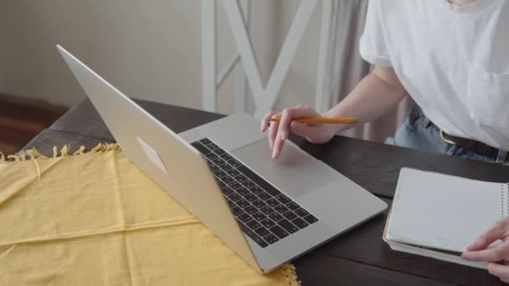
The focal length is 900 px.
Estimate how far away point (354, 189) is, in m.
1.34
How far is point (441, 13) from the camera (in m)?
1.51
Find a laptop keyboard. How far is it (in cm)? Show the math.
Location: (254, 198)
Edges: (192, 143), (291, 233)
Apparent size = sqrt((291 - 192)^2 + (233 - 143)^2) = 134 px
Physical size ≈ 19.3 cm
Distance = focal length * physical size / apparent size = 900 * 19.3 / 134 = 129.6 cm
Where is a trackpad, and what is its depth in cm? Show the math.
Location: (286, 167)
Edges: (233, 150), (331, 181)
Apparent size = sqrt((331 - 233)^2 + (181 - 150)^2) = 103 px
Physical size ≈ 15.8 cm
Distance = focal length * physical size / apparent size = 900 * 15.8 / 103 = 138.1 cm
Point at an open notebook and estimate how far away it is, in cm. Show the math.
Location: (442, 213)
Edges: (387, 223), (507, 203)
Apparent size = sqrt((507 - 387)^2 + (223 - 203)^2) = 122 px
Physical size ≈ 17.4 cm
Distance = focal length * physical size / apparent size = 900 * 17.4 / 122 = 128.4 cm
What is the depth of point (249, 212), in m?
1.27
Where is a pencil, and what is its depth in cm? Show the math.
Location: (320, 120)
Edges: (270, 120), (356, 120)
Apparent size = 356 - 270 = 86 px
Physical size ≈ 13.8 cm
Distance = focal length * physical size / apparent size = 900 * 13.8 / 86 = 144.4 cm
